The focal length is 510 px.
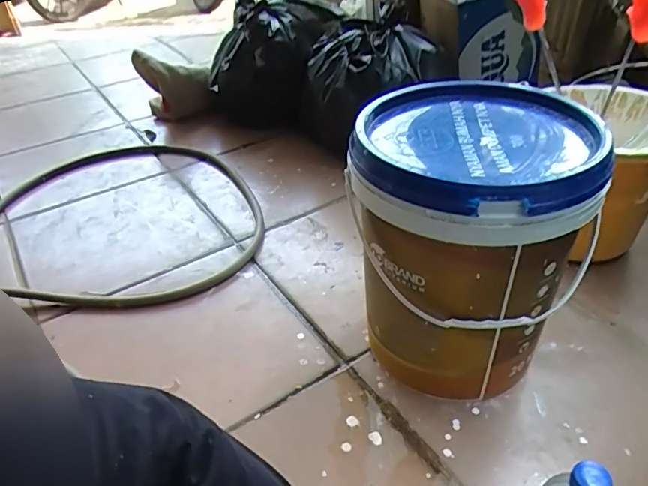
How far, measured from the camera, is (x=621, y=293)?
901 millimetres

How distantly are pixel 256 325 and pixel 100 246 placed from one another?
1.527 feet

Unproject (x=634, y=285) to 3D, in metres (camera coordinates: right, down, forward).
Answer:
(0.556, 0.076, 0.915)

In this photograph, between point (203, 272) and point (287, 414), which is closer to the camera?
point (287, 414)

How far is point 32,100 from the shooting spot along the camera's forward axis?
1.99 meters

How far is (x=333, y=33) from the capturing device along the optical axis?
1191 millimetres

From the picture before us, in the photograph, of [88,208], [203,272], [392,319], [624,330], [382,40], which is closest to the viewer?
[392,319]

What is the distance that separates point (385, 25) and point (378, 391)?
81.1cm

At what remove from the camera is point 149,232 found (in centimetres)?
114.8

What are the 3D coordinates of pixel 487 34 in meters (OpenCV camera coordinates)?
(0.382, -0.489, 1.194)

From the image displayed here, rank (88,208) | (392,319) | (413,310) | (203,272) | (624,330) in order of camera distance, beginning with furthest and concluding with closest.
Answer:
(88,208), (203,272), (624,330), (392,319), (413,310)

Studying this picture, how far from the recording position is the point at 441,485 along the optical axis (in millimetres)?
658

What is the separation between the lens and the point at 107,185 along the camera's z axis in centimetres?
144.1

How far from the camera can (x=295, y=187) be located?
1279 mm

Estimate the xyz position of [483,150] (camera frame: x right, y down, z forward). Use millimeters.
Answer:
(193, -112, 616)

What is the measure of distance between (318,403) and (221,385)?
15.5 cm

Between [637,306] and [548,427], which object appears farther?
[637,306]

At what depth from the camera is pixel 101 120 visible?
5.987 feet

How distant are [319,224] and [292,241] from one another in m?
0.07

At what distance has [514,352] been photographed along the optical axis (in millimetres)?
701

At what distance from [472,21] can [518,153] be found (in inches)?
27.40

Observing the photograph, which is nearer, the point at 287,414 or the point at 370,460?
the point at 370,460

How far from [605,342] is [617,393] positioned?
9.8cm
